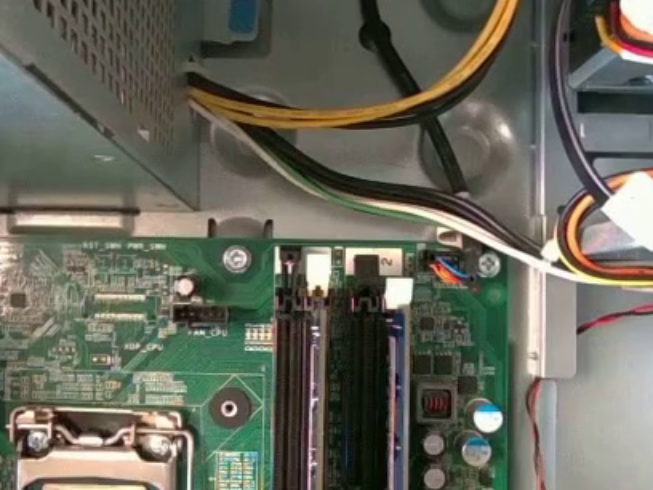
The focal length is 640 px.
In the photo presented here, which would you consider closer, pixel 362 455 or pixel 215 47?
pixel 362 455

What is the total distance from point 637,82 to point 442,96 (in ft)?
0.237

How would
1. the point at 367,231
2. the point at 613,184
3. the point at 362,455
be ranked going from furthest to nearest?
1. the point at 367,231
2. the point at 362,455
3. the point at 613,184

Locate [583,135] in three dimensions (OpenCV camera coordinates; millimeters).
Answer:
(77, -33, 198)

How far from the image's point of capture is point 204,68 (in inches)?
7.50

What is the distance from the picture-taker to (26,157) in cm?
11.7

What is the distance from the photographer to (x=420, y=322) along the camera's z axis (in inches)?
7.27

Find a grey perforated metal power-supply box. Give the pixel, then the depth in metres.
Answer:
(5, 47), 0.066 metres

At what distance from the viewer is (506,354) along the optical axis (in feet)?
0.610

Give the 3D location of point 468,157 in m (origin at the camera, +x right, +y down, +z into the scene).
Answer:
(0.043, -0.027, 0.201)

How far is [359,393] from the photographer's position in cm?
17.1

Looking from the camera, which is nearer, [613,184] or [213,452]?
[613,184]

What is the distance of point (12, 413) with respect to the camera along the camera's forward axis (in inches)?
6.80

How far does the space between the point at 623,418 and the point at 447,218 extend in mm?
86

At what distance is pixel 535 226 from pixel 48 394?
153 mm

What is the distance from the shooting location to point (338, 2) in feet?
0.663

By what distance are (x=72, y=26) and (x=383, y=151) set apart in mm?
124

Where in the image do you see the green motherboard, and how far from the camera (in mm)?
(85, 335), 180 mm

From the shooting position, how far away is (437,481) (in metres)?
0.170
